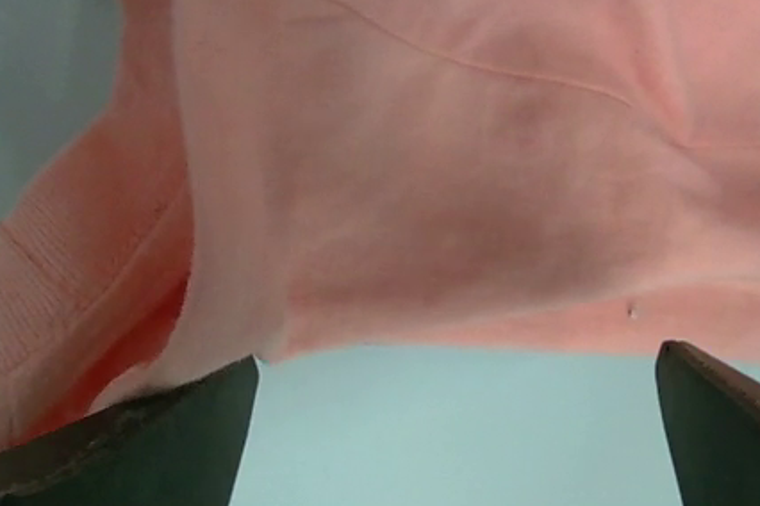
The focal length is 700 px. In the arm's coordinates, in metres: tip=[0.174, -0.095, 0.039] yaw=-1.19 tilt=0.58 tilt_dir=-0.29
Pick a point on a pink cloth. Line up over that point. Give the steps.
Pink cloth: at (528, 97)
Spot straight below the gripper: (414, 311)
Error right in the image: about 0.030 m
Error up in the image: about 0.049 m
Image right, in the arm's axes = (cos(yaw), sin(yaw)) = (cos(-1.19), sin(-1.19)) = (0.372, -0.928)
Image up, in the arm's axes = (-sin(yaw), cos(yaw)) = (0.928, 0.372)
Move = error right * image right + error up * image up = 0.030 * (0.372, -0.928) + 0.049 * (0.928, 0.372) = (0.057, -0.010) m
Goal = tip + move = (0.174, -0.095) + (0.057, -0.010) = (0.231, -0.105) m
Length of the move = sqrt(0.057^2 + (-0.010)^2) = 0.058 m
Lined up already (within 0.02 m)? 0.058 >= 0.02, so no
